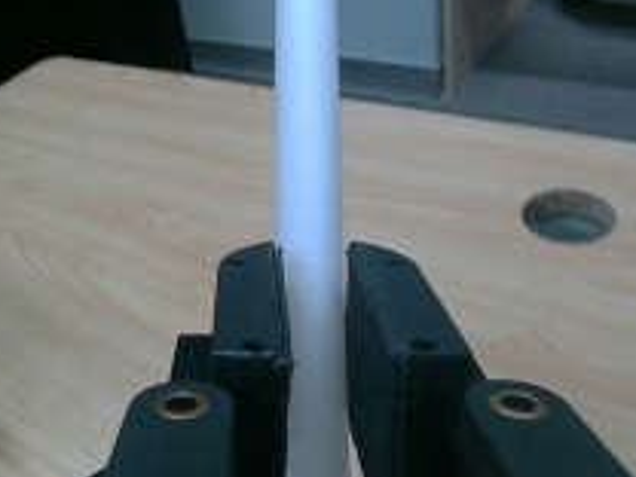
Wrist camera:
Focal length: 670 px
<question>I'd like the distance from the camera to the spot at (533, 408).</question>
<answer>About 7.2 cm.</answer>
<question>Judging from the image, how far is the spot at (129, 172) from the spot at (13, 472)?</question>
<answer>About 24.7 cm.</answer>
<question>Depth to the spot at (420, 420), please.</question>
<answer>About 7.7 cm.</answer>
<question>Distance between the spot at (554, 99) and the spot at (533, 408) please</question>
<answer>About 162.8 cm.</answer>
